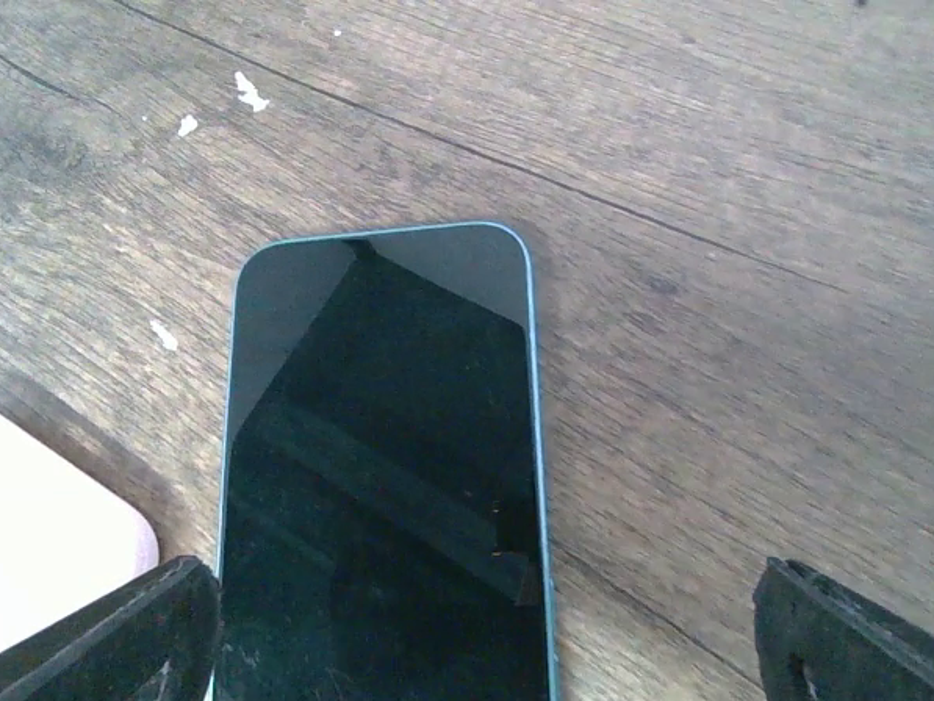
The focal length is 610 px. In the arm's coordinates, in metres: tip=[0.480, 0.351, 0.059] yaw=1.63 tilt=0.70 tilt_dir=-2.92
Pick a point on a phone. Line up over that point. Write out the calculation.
Phone: pixel (382, 546)
Where the gripper would land: (504, 582)
Offset right in the image ~ -0.026 m
Offset up in the image ~ 0.007 m
Image right, in the arm's axes = (cos(yaw), sin(yaw)) = (cos(1.63), sin(1.63)) = (-0.059, 0.998)
Image up, in the arm's axes = (-sin(yaw), cos(yaw)) = (-0.998, -0.059)
Move = offset right * image right + offset up * image up = -0.026 * (-0.059, 0.998) + 0.007 * (-0.998, -0.059) = (-0.005, -0.026) m
New position = tip + move = (0.480, 0.351) + (-0.005, -0.026) = (0.475, 0.325) m
Distance to move = sqrt((-0.005)**2 + (-0.026)**2) = 0.026 m
Lined up already (within 0.02 m)? 0.026 >= 0.02, so no
